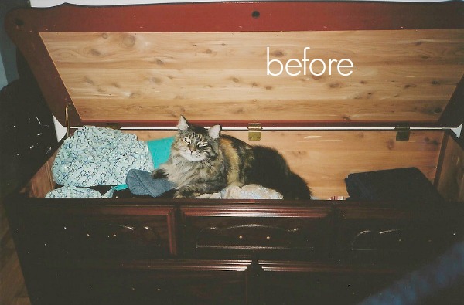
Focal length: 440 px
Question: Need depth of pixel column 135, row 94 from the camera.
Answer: 127.1 centimeters

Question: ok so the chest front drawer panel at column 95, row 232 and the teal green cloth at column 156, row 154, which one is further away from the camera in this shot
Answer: The teal green cloth

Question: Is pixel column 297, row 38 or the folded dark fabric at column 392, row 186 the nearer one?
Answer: Pixel column 297, row 38

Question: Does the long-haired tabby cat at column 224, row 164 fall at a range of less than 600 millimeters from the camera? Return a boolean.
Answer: False

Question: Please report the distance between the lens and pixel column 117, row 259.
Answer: 113.5 centimeters

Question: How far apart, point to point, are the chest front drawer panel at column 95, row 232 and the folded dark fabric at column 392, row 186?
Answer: 84.2 centimeters

